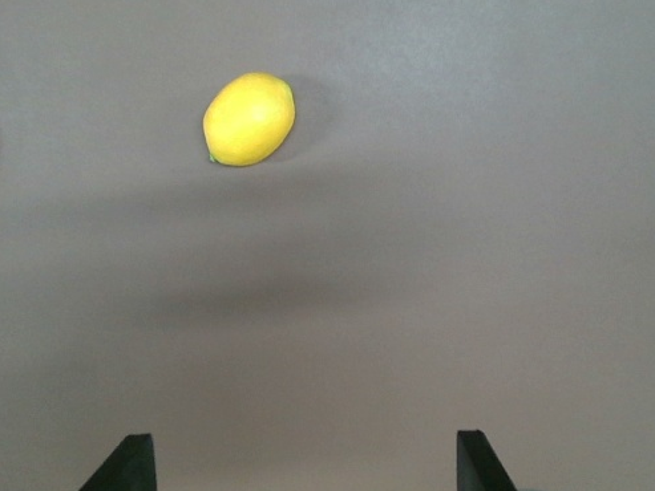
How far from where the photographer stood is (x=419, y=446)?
54.0cm

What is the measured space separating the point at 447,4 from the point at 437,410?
0.388 metres

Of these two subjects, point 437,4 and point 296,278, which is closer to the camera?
point 437,4

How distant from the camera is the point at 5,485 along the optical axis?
0.571 meters

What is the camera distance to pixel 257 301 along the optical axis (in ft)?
1.660

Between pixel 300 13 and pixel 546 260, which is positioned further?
pixel 546 260

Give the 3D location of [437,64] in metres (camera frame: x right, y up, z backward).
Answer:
(0.096, 0.157, -0.445)

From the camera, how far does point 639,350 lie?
504mm

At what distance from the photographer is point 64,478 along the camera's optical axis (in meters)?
0.566

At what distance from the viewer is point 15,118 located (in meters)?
0.470

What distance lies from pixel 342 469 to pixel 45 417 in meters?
0.321

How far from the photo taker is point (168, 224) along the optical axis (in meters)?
0.490

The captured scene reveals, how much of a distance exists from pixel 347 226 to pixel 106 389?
30.4 cm

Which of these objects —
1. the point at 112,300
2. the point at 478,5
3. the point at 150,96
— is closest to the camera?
the point at 478,5

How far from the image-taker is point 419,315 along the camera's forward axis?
0.503 metres

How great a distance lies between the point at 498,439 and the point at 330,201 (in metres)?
0.310

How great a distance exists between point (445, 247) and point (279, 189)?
0.542 ft

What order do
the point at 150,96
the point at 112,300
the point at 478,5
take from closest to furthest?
1. the point at 478,5
2. the point at 150,96
3. the point at 112,300

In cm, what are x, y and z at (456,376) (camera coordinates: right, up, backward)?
(13.1, -13.3, -51.8)

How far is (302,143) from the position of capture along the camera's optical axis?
0.467m

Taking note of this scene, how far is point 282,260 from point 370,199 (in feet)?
0.334

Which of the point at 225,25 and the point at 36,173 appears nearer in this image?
the point at 225,25

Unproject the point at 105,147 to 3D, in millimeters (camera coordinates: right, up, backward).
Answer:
(-203, 89, -474)
